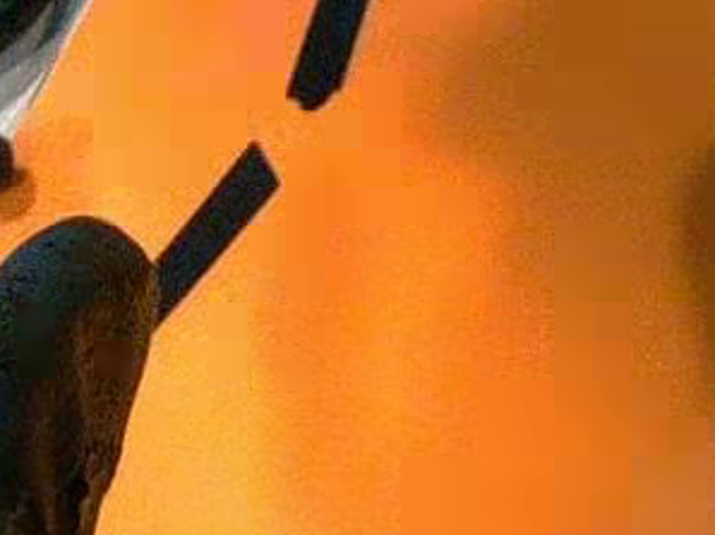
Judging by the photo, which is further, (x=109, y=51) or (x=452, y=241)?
(x=109, y=51)

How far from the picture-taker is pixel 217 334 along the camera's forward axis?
0.667ft

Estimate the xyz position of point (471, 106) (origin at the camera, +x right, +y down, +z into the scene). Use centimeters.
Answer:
(2.0, -2.9, 17.1)

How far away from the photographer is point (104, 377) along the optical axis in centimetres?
8.6

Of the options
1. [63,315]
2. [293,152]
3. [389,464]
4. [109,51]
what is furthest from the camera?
[109,51]

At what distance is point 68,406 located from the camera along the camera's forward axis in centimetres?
7.7

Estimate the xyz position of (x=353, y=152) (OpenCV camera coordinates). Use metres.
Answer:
(-0.001, -0.023, 0.192)

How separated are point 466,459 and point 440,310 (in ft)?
0.08

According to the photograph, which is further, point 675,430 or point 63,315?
point 675,430

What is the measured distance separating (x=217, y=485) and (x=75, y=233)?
102 millimetres

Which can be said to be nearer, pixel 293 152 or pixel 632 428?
pixel 632 428

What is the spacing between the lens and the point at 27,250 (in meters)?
0.09

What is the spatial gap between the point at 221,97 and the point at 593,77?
0.356ft

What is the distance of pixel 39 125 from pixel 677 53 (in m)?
0.20

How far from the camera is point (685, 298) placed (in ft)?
0.42

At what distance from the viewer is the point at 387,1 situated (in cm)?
19.9

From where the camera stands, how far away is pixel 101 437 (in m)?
0.08

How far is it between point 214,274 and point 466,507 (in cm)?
8.8

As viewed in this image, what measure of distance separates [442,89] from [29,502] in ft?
0.41

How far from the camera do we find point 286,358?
0.19 metres

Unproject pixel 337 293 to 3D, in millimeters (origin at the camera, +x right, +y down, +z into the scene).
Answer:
(-4, 5, 182)

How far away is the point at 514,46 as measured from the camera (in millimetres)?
167

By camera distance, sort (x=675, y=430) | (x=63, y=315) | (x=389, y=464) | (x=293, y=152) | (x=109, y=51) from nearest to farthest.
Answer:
1. (x=63, y=315)
2. (x=675, y=430)
3. (x=389, y=464)
4. (x=293, y=152)
5. (x=109, y=51)
